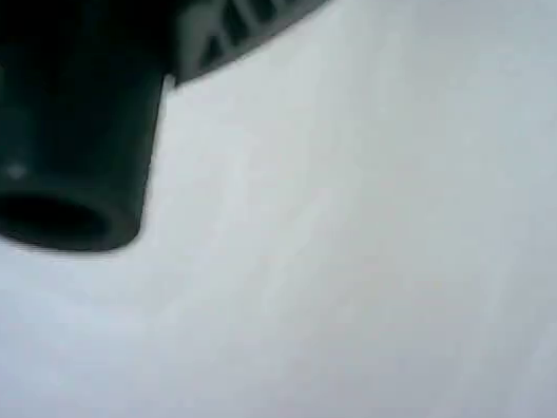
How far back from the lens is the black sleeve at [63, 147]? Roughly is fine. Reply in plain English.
Seen from the camera, the black sleeve at [63, 147] lies at a depth of 7 centimetres.

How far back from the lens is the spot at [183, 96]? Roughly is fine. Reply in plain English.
Seen from the camera, the spot at [183, 96] lies at a depth of 26 centimetres.

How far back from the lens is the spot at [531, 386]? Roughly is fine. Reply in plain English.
Seen from the camera, the spot at [531, 386] lies at a depth of 26 centimetres.

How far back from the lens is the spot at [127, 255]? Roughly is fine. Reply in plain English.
Seen from the camera, the spot at [127, 255] lies at a depth of 27 centimetres.

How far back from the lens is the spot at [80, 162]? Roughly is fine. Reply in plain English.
Seen from the camera, the spot at [80, 162] lies at a depth of 7 centimetres.

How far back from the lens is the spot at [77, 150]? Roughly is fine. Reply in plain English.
Seen from the camera, the spot at [77, 150] lies at a depth of 7 centimetres.

